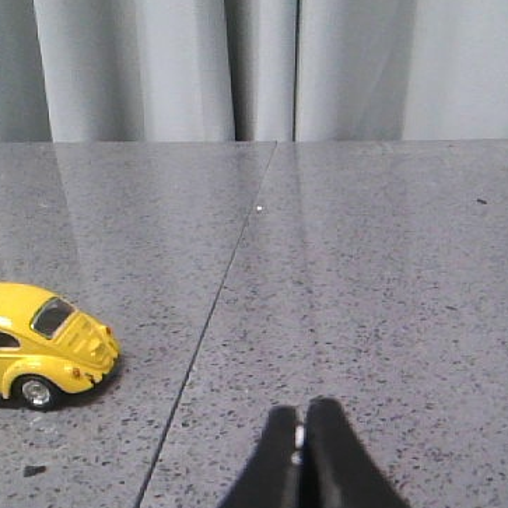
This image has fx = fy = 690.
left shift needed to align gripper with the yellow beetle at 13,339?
yes
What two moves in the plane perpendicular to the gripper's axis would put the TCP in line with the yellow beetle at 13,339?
left: 11.8 cm, then down: 5.3 cm
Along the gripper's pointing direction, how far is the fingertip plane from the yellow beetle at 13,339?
14.9 cm
